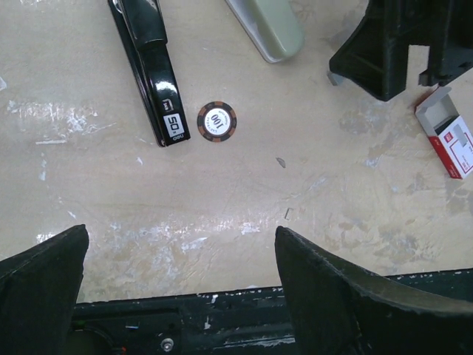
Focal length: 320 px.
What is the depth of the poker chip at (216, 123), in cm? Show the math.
Real size ≈ 4.0 cm
Edge pixels: (216, 101), (216, 142)
Size in pixels = 142 - 101 = 41 px
Distance from the camera = focal length · real size / size in pixels = 320 · 4.0 / 41 = 31.2 cm
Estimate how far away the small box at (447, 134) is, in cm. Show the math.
Real size ≈ 4.2 cm
Edge pixels: (431, 143), (465, 125)
Size in pixels = √((465 - 431)² + (143 - 125)²) = 38 px
Distance from the camera = focal length · real size / size in pixels = 320 · 4.2 / 38 = 35.4 cm
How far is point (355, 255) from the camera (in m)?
0.38
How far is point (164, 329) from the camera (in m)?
0.33
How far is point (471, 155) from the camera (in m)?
0.37
